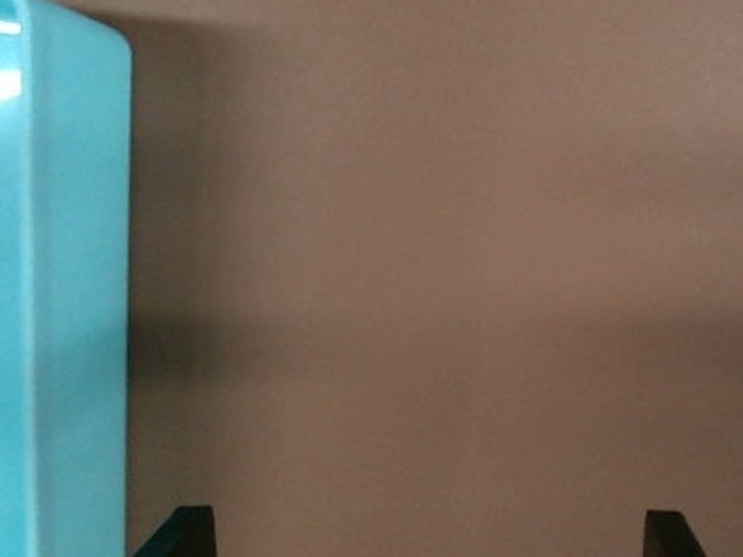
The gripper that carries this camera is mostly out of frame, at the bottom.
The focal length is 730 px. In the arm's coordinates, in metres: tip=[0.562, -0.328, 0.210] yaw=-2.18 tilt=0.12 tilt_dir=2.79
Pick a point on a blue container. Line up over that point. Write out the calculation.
Blue container: pixel (0, 90)
Spot straight below the gripper: (441, 316)
Gap right in the image: about -0.202 m
Gap up in the image: about 0.117 m
Image right, in the arm's axes = (cos(yaw), sin(yaw)) = (cos(-2.18), sin(-2.18)) = (-0.572, -0.820)
Image up, in the arm's axes = (-sin(yaw), cos(yaw)) = (0.820, -0.572)
Move = gap right * image right + gap up * image up = -0.202 * (-0.572, -0.820) + 0.117 * (0.820, -0.572) = (0.211, 0.099) m
Goal = tip + move = (0.562, -0.328) + (0.211, 0.099) = (0.773, -0.229) m
Distance to move = sqrt(0.211^2 + 0.099^2) = 0.233 m
Already lined up (within 0.02 m)? 0.233 >= 0.02, so no
